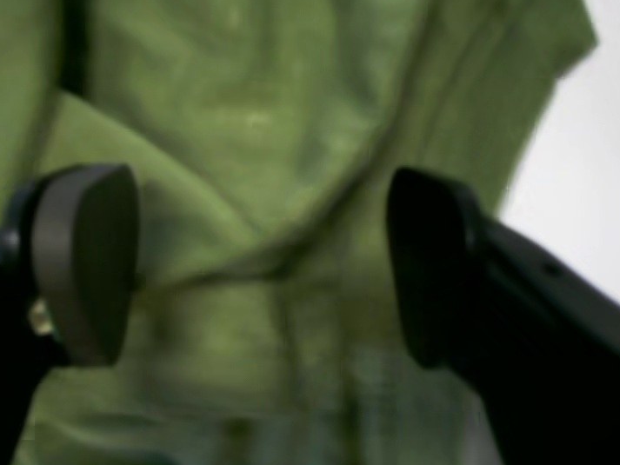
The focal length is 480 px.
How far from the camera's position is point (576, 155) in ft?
0.487

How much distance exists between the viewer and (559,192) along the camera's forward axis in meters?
0.151

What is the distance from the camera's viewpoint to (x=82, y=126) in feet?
0.399

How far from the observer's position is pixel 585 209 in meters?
0.149

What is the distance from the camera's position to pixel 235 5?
120 millimetres
